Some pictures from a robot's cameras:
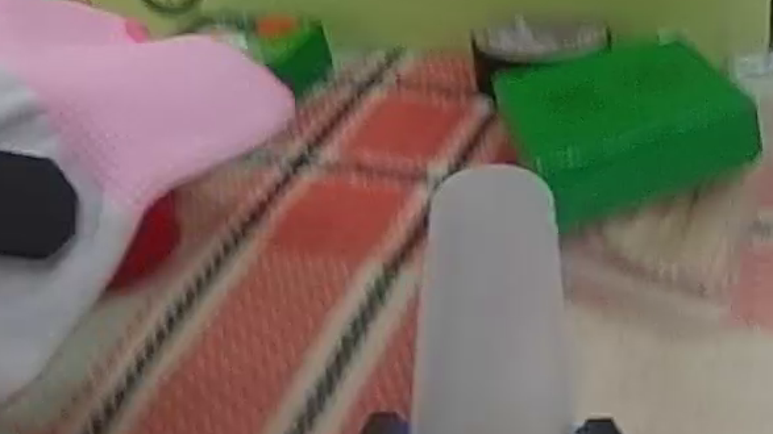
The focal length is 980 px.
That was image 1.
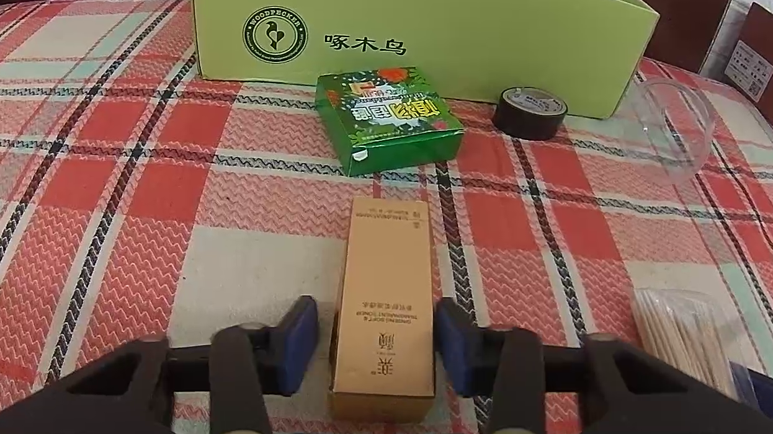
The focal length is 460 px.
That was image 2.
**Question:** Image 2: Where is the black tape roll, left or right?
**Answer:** right

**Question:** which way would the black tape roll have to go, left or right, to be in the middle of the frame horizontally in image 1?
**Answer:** left

